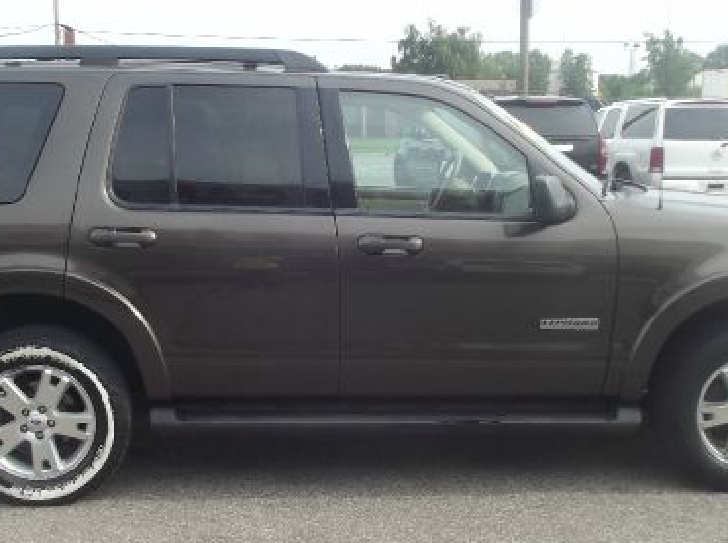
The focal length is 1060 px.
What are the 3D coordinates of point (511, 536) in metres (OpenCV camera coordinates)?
(0.59, 1.06, 4.22)

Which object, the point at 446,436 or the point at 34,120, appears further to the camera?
the point at 446,436

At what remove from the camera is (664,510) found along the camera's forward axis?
451cm

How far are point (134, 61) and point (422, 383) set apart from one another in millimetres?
1956

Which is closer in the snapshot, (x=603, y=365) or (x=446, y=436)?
(x=603, y=365)

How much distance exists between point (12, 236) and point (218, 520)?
1.47 m

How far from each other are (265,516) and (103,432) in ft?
2.60

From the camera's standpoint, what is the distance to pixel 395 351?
4536 millimetres

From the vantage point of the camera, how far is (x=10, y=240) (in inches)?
172

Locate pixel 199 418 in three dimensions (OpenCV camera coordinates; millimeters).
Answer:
(-719, 641, 4564)

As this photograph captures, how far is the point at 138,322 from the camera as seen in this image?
444cm

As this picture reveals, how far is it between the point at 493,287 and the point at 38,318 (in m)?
1.99

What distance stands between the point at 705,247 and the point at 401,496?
5.57 ft

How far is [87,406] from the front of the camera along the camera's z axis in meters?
4.49

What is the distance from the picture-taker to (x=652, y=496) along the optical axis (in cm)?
467

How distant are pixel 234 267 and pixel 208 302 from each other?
19 cm

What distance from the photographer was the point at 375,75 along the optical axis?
4.74 m

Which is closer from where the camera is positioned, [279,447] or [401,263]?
[401,263]

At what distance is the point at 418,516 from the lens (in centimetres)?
441

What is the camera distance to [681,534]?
4.26 m

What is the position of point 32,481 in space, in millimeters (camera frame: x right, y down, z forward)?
(-1426, 903, 4474)
